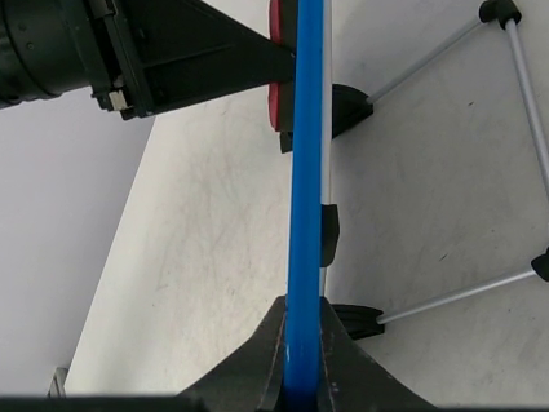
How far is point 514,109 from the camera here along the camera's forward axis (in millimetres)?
242

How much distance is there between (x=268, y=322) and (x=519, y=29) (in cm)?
22.1

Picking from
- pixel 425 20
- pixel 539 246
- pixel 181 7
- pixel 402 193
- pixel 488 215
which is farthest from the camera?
pixel 425 20

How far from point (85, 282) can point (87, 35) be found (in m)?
0.644

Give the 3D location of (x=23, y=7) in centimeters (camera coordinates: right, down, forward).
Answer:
(-12.0, -9.5, 25.7)

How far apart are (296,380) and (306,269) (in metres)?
0.020

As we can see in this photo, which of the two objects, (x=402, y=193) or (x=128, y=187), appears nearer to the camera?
(x=402, y=193)

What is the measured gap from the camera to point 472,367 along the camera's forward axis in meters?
0.215

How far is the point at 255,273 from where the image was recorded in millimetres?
401

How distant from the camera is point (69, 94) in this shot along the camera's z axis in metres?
0.766

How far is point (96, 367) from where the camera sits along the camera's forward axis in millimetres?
665

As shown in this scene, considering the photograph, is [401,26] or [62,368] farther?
[62,368]

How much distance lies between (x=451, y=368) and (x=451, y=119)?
134 millimetres

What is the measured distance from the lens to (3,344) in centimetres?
77.8

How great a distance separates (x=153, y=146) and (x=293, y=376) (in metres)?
0.689

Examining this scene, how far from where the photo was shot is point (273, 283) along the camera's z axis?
14.73 inches

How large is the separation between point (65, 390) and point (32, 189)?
30.6 centimetres

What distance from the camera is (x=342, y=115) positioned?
1.125 ft

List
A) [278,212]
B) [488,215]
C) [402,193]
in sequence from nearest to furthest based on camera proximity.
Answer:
[488,215], [402,193], [278,212]

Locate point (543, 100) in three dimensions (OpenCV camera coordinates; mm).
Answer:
(125, -49, 230)

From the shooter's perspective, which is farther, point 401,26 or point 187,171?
point 187,171

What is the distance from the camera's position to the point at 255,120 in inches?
19.22

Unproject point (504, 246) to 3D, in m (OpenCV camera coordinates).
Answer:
(0.105, 0.018, 0.222)
